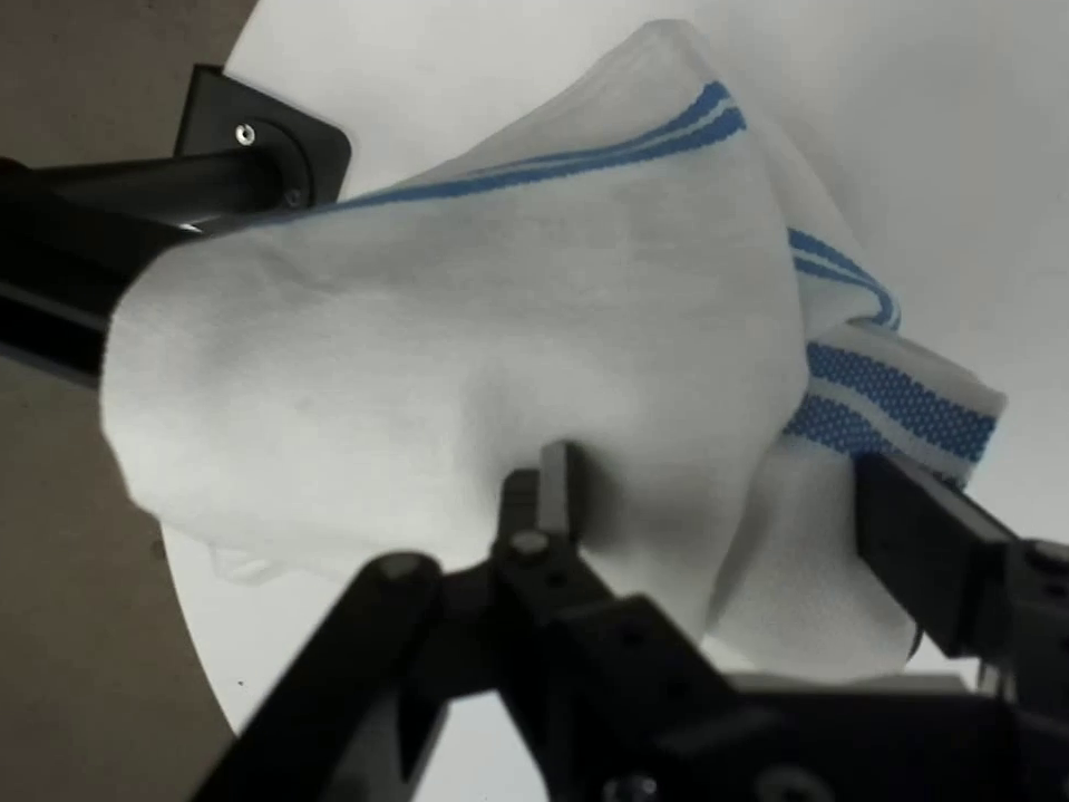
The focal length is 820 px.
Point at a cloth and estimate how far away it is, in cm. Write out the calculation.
Pixel: (590, 292)
Opposite edges: (212, 238), (1000, 409)
Apparent span = √((1000 − 212)² + (409 − 238)²) = 806 px
True span ≈ 17.0 cm
Distance = focal length × true span / apparent span = 820 × 17.0 / 806 = 17.3 cm
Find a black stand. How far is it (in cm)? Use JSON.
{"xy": [5, 248], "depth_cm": 20.3}
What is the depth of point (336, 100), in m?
0.415
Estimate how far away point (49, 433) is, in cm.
151.5
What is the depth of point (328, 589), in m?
0.517
